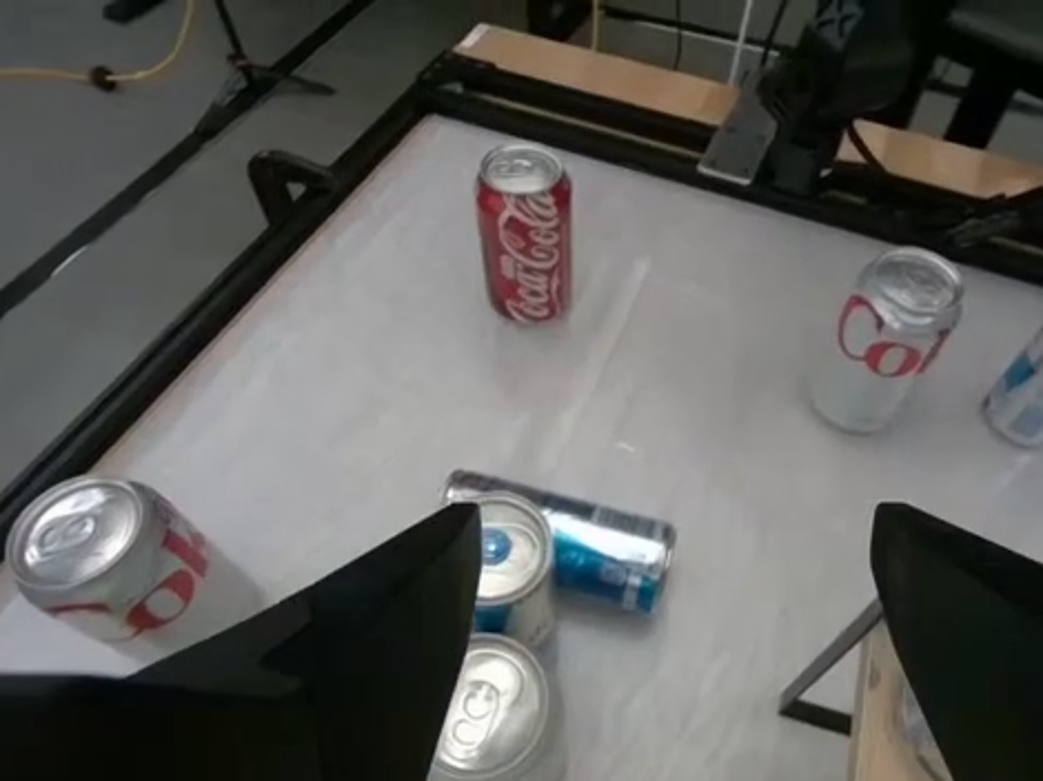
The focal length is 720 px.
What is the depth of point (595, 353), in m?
0.53
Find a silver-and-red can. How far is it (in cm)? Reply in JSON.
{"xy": [522, 180], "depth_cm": 45.7}
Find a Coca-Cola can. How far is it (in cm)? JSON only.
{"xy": [123, 573], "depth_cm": 30.5}
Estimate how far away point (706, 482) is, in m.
0.48
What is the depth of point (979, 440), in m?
0.51
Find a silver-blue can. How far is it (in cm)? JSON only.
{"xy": [611, 542], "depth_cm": 39.2}
